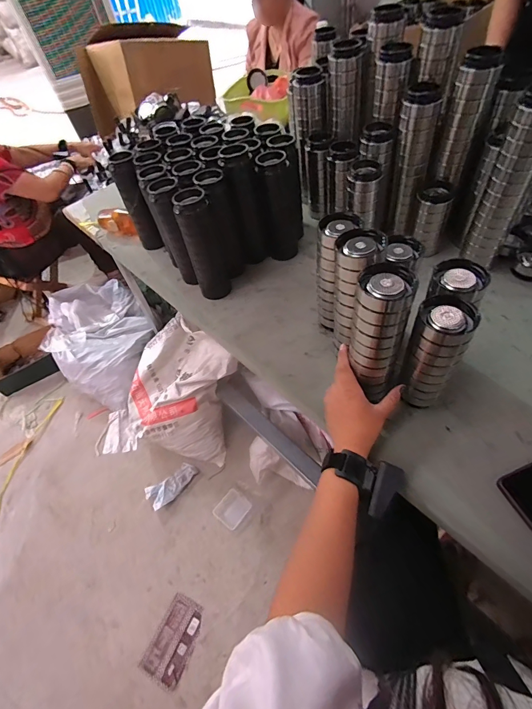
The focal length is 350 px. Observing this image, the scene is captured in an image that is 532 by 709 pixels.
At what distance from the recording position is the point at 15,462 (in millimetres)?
1343

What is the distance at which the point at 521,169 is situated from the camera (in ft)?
1.713

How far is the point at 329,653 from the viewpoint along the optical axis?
236mm

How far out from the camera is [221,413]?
129.4 cm

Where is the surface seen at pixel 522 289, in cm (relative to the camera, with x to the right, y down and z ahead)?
(46.6, -11.8, 63.8)

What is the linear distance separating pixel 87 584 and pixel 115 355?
757 mm

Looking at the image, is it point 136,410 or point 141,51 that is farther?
point 141,51

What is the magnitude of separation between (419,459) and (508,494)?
10.5 centimetres

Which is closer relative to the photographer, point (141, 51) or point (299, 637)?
point (299, 637)

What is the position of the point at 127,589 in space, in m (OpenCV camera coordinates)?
(-0.409, 0.693, 1.031)

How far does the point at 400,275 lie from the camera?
401 mm

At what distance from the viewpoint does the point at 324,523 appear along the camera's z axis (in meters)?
0.382

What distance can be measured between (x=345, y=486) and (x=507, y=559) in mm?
193

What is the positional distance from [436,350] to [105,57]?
238.2 centimetres

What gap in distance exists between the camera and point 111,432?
1347mm

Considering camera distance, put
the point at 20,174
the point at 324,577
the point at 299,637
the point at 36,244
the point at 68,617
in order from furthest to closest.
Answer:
the point at 36,244 > the point at 20,174 > the point at 68,617 > the point at 324,577 > the point at 299,637

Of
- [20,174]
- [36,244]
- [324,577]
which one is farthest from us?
[36,244]

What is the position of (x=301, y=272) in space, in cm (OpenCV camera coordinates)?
(7.4, -17.3, 74.0)

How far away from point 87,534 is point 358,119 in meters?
1.382

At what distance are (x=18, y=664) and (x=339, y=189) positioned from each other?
148.4 cm

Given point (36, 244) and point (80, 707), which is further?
point (36, 244)

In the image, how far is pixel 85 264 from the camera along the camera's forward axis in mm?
2071

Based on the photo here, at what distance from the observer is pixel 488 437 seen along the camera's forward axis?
48.2cm
